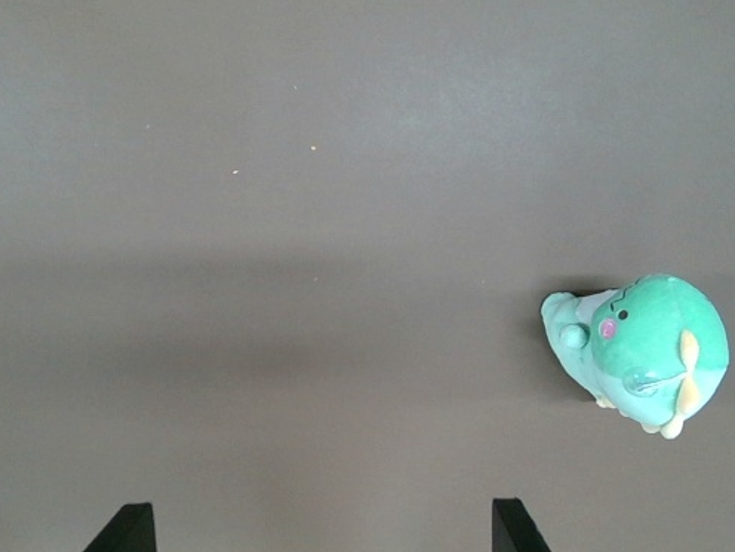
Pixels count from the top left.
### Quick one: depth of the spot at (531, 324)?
613mm

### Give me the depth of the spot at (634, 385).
450mm

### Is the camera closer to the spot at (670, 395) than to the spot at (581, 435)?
yes

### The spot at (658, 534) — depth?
656mm

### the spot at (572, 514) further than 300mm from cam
yes

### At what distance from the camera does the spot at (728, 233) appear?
593mm

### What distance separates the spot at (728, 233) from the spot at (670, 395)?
244mm

